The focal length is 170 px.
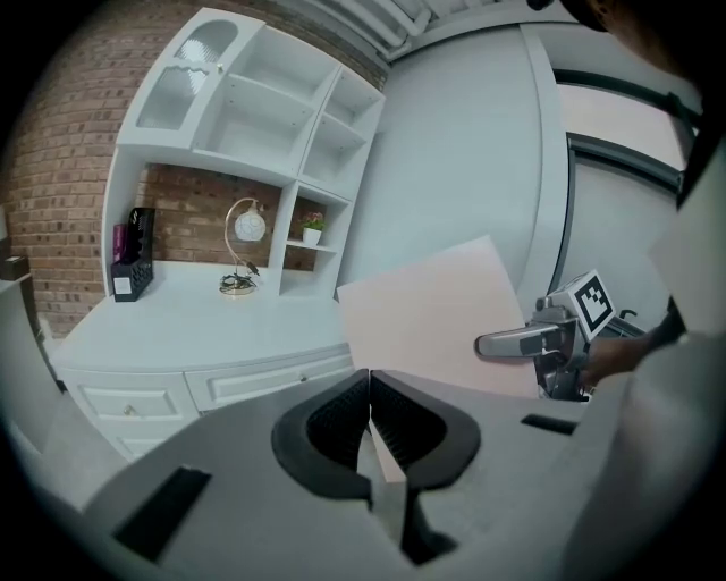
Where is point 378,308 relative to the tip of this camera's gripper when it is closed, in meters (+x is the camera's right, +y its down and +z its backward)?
(0.012, -0.025, -0.133)

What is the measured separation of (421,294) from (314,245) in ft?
2.11

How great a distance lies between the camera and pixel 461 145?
0.56m

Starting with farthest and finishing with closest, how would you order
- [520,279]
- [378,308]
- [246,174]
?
1. [246,174]
2. [520,279]
3. [378,308]

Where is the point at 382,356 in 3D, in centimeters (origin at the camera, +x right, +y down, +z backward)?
(2.6, 9.6, -23.0)

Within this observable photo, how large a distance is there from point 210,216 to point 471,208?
1162 mm

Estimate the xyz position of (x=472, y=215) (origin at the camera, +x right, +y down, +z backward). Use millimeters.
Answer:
(418, -284, -566)

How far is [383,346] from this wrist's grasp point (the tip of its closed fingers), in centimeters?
12.6

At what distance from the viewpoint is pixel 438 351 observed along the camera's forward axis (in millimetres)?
205

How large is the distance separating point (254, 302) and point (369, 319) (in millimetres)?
564

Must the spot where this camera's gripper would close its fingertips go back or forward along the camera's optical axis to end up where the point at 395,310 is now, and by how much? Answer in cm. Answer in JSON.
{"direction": "forward", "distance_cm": 12.3}

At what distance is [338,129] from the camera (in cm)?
62.0

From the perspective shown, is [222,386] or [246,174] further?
[246,174]

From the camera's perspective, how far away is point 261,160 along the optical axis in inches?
24.67

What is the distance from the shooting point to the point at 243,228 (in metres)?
0.60

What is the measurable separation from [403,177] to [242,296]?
93.9 centimetres

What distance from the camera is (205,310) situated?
44.3cm

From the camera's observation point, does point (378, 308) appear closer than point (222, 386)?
Yes

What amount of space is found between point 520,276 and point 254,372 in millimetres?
847

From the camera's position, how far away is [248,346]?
0.38 m

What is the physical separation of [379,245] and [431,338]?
2.434 ft

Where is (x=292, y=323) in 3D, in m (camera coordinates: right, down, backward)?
(-0.245, 0.121, -0.550)

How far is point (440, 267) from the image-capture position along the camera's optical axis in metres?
0.22

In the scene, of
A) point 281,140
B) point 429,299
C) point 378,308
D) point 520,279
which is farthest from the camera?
point 281,140

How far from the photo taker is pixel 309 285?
37.46 inches

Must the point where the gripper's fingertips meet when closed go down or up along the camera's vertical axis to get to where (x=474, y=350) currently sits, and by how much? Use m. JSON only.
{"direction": "down", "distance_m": 0.024}

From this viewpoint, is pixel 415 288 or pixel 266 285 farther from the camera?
pixel 266 285
